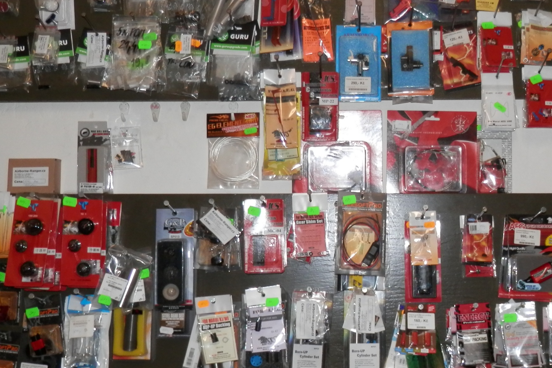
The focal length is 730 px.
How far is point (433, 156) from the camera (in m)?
1.37
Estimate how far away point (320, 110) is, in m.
1.35
